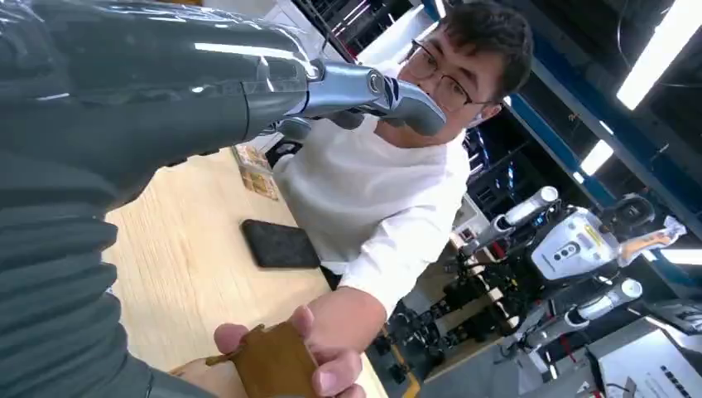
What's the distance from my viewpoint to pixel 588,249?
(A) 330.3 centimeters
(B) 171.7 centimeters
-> (B)
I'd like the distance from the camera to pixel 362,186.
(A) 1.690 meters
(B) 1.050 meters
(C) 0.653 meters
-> (C)
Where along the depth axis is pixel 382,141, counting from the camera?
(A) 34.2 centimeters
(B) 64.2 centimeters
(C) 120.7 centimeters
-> (B)
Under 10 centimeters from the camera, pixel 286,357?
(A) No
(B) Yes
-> (A)
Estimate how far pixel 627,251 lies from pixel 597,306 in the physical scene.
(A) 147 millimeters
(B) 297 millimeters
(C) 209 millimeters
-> (B)
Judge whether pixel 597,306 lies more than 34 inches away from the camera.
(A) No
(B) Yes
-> (B)
